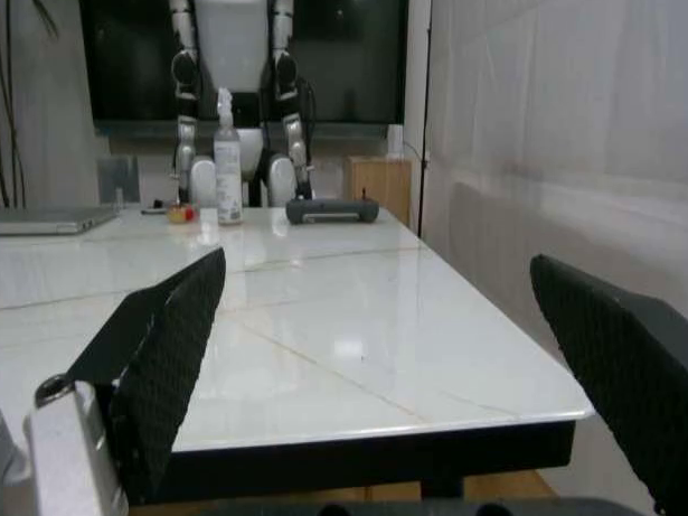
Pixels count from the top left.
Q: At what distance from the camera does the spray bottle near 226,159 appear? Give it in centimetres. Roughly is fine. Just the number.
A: 76
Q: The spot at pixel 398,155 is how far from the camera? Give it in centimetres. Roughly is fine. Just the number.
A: 237
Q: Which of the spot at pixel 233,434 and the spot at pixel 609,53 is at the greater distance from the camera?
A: spot at pixel 609,53
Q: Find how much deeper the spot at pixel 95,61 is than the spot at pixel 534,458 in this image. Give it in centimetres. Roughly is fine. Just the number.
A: 185
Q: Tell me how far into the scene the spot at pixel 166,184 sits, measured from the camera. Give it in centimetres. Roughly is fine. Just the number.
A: 244
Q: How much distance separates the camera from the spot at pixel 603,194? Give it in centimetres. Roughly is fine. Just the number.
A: 92
